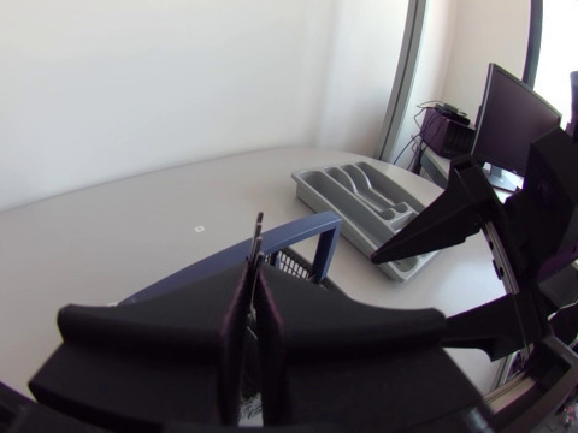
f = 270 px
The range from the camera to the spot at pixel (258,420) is 10.2 inches.
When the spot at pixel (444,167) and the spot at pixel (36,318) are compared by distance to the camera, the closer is the spot at pixel (36,318).
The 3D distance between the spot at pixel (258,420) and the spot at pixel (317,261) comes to 8.2 inches.
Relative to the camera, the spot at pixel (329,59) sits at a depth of 34.1 inches.
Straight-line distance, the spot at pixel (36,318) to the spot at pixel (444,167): 57.5 inches.
